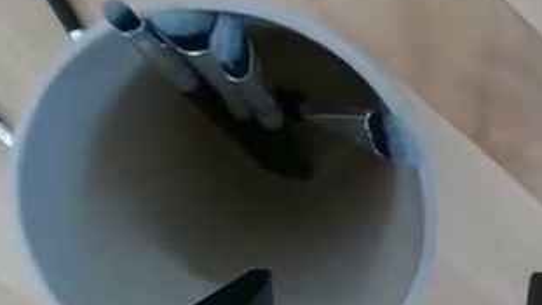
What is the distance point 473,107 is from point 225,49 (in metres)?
0.141

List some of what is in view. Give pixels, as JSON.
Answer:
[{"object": "cup", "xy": [225, 204]}]

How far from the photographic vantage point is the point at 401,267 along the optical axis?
12.2 cm

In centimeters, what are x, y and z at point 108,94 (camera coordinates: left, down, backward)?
(3.5, -1.2, -13.2)

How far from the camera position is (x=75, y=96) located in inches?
4.82

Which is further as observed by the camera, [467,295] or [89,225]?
[467,295]

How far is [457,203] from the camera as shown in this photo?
229 mm

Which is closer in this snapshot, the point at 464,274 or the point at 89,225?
the point at 89,225

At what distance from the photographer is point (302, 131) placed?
225mm

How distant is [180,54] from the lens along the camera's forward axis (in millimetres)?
115

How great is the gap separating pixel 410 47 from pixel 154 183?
0.115 meters

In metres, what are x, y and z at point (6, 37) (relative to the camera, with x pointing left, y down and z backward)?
(0.104, -0.045, -0.247)

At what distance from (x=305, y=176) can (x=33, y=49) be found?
120 millimetres

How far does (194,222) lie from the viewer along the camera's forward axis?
170mm

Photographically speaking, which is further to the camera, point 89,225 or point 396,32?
point 396,32

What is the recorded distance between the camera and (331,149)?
225 mm

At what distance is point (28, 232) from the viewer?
4.89 inches

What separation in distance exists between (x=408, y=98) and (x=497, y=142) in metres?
0.040
